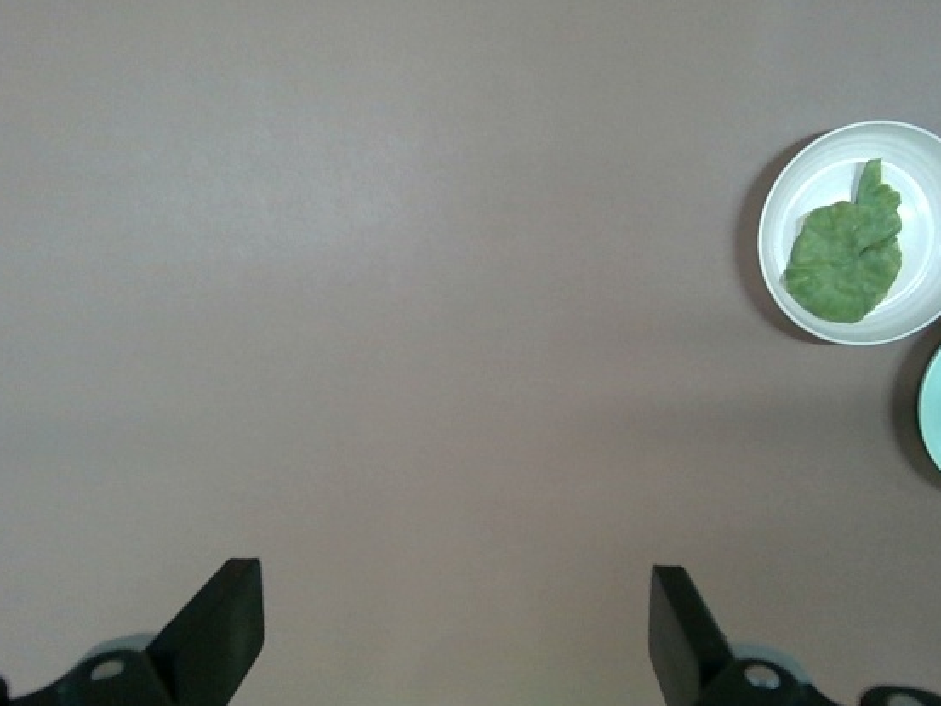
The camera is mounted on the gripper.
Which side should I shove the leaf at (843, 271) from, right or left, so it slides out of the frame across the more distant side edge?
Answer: right
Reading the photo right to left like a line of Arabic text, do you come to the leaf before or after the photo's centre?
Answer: before
